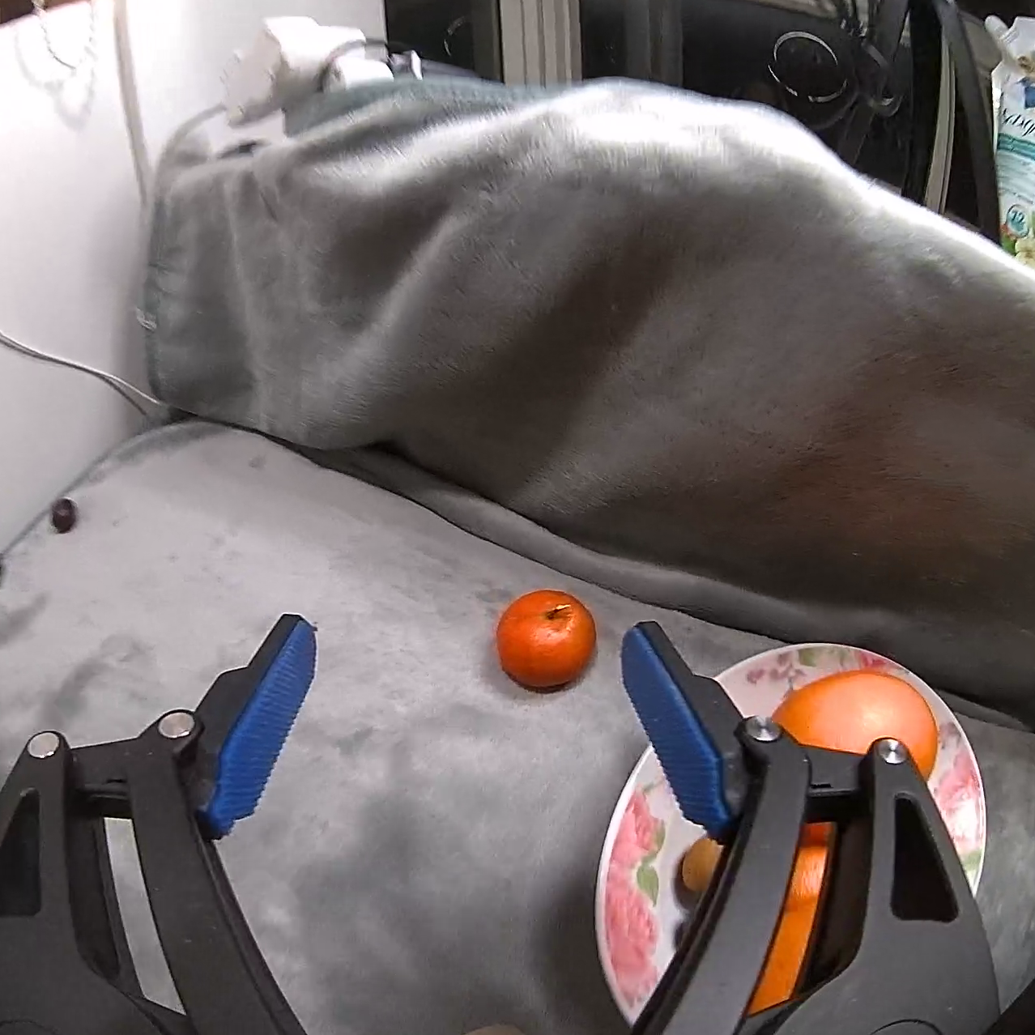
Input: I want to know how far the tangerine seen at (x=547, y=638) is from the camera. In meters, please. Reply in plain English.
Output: The tangerine seen at (x=547, y=638) is at a depth of 0.184 meters.
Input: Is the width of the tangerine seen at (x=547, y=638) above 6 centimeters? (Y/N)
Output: N
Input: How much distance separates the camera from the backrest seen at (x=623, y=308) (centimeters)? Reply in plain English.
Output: The backrest seen at (x=623, y=308) appears at a camera distance of 16.5 centimeters.
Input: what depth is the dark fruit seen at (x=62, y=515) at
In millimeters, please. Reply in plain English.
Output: From where the picture was taken, the dark fruit seen at (x=62, y=515) is about 274 millimeters away.
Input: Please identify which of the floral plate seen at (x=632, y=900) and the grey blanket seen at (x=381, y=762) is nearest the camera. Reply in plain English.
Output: Of the floral plate seen at (x=632, y=900) and the grey blanket seen at (x=381, y=762), the one in front from the camera's view is the floral plate.
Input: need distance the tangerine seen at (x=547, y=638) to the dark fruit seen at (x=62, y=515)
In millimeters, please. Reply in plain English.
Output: From the tangerine seen at (x=547, y=638) to the dark fruit seen at (x=62, y=515) it is 336 millimeters.
